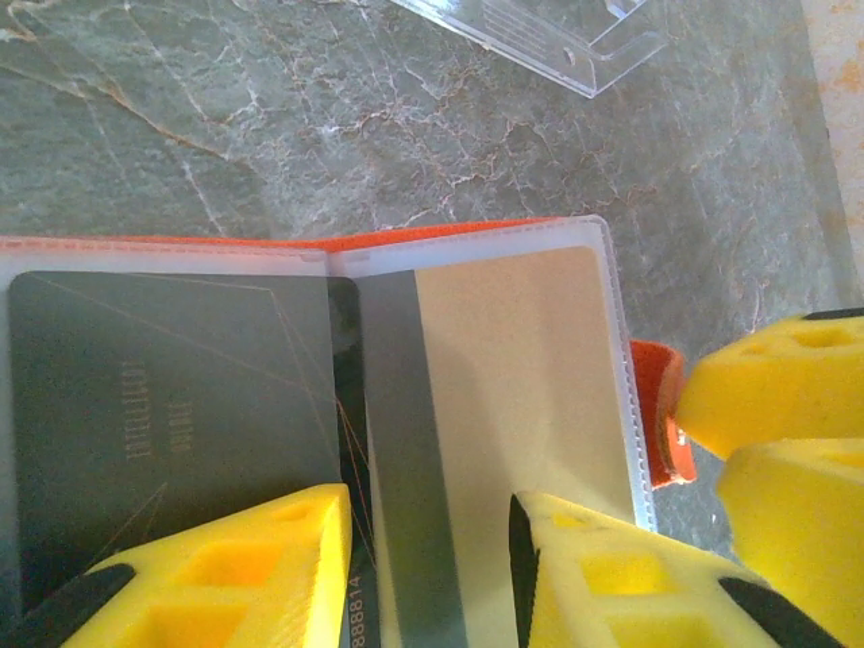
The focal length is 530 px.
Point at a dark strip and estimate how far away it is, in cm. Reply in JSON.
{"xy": [400, 408], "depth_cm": 10.0}
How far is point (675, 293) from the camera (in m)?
0.23
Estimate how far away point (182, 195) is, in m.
0.10
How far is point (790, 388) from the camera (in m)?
0.10
